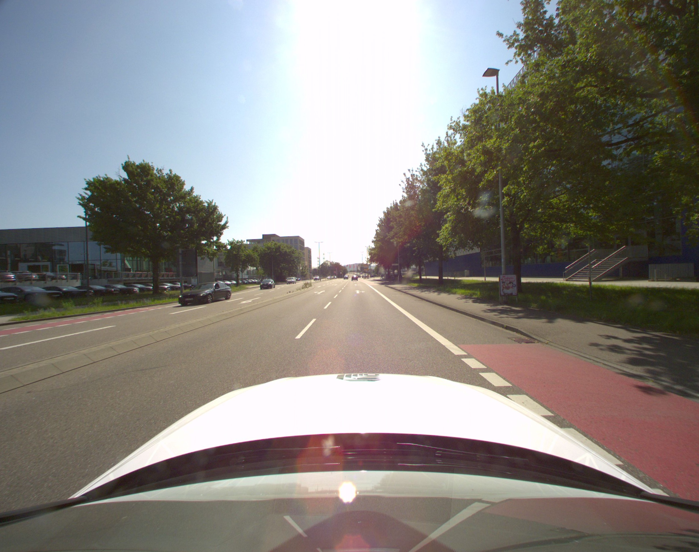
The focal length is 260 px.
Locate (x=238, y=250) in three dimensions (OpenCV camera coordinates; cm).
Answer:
(-2179, -443, 4901)

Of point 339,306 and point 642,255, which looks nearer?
point 339,306

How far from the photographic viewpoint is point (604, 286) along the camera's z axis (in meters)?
17.1

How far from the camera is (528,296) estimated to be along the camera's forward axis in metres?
13.4

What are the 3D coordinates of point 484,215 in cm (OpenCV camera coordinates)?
(956, -427, 1921)

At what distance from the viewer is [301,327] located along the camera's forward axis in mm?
7818

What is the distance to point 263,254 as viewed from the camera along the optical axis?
6470 centimetres

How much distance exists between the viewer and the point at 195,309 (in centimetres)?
1406

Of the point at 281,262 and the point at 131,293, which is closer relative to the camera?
the point at 131,293

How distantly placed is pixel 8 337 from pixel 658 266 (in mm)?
38167

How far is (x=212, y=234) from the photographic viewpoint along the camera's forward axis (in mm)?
30871

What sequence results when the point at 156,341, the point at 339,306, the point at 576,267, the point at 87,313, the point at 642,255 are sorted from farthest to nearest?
the point at 576,267
the point at 642,255
the point at 87,313
the point at 339,306
the point at 156,341

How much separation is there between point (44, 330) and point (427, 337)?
13.8m

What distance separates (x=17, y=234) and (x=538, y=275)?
8390 centimetres

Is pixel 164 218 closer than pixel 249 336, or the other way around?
pixel 249 336

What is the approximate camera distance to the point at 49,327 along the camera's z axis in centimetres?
1060

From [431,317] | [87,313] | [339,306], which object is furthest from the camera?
[87,313]

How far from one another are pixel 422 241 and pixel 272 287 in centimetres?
2230

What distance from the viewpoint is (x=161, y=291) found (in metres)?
29.5

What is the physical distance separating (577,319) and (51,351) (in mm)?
13155

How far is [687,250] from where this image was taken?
63.0 ft

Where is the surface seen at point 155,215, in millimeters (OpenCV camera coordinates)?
(-18331, -5354, 24104)

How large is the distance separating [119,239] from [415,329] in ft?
88.4
